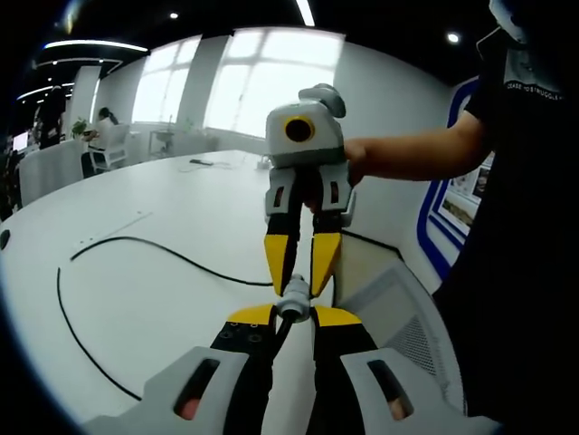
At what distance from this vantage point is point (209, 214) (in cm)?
59.2

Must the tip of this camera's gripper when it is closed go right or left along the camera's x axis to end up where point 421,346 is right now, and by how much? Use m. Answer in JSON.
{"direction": "right", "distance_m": 0.179}

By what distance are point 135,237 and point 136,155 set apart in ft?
11.280

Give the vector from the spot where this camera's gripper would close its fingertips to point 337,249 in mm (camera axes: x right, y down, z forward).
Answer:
(30, -36, 24)

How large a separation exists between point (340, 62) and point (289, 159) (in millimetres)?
2564

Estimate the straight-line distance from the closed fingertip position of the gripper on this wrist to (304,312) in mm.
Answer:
11

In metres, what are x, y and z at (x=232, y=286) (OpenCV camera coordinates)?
(-0.122, 0.136, 0.358)

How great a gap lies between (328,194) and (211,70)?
3384 millimetres

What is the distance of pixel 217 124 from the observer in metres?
2.504

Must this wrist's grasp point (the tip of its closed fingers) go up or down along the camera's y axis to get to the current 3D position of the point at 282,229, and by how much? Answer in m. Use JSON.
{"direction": "up", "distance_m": 0.050}

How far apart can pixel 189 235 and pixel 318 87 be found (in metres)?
0.463

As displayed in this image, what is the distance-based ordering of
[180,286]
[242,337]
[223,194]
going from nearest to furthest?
[242,337] < [180,286] < [223,194]

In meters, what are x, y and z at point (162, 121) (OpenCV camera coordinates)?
(-2.508, -1.870, 2.693)

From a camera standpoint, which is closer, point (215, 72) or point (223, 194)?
point (223, 194)

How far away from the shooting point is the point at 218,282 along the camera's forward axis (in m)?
0.356

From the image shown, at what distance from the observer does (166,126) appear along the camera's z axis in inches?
106.70

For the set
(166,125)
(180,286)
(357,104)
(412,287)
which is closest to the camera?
(412,287)

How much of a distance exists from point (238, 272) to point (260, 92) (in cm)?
260.8

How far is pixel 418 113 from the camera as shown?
1.725 metres

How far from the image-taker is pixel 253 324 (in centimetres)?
8.3

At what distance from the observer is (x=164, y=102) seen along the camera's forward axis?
254.7 centimetres

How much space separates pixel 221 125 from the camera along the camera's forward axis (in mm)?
2498

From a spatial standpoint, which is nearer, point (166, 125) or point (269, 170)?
point (269, 170)

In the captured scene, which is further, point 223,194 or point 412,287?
point 223,194

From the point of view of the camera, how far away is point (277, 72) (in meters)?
2.037

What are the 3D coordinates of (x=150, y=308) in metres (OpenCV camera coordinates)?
(-0.247, 0.155, 0.237)

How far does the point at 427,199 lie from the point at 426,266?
782 mm
